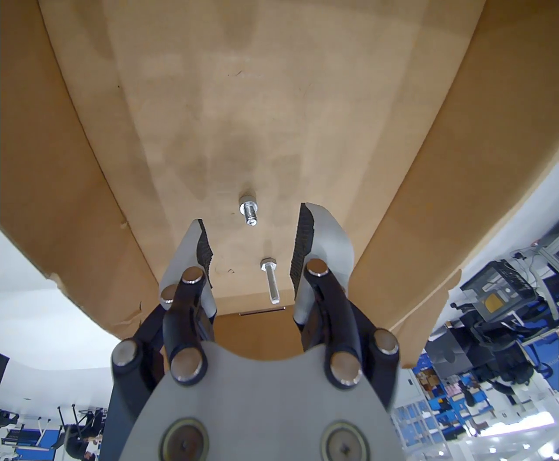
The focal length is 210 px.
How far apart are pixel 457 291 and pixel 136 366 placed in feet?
10.934

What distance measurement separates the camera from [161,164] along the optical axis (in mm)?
118

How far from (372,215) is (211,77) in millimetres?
155

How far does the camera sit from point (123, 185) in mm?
122

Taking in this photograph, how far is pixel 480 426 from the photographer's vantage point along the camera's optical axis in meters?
3.056

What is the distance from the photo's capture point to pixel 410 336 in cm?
25.4

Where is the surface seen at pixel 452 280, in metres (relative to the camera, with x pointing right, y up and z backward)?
(0.302, -0.097, -0.330)

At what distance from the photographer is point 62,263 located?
0.084 m

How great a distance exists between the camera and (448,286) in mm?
322

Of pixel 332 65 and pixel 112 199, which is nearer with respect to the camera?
pixel 332 65

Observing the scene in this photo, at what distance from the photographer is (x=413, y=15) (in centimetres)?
9.1

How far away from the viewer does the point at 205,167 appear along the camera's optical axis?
124mm

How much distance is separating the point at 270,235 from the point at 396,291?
12.6 centimetres

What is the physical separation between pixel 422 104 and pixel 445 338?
4.733 metres

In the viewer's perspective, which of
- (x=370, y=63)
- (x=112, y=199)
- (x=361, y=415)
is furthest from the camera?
(x=112, y=199)

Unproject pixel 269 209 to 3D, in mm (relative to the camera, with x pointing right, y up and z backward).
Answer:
(-1, 9, -155)

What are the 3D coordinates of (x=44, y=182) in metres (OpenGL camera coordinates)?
(-0.086, 0.015, -0.077)

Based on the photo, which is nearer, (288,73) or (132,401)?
(132,401)

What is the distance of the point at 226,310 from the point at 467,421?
579.7 cm

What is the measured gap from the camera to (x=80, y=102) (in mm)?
92

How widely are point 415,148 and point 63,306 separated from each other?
330mm

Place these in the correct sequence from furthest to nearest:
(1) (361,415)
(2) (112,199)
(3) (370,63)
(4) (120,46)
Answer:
(2) (112,199) → (3) (370,63) → (4) (120,46) → (1) (361,415)

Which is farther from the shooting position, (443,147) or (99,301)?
(443,147)
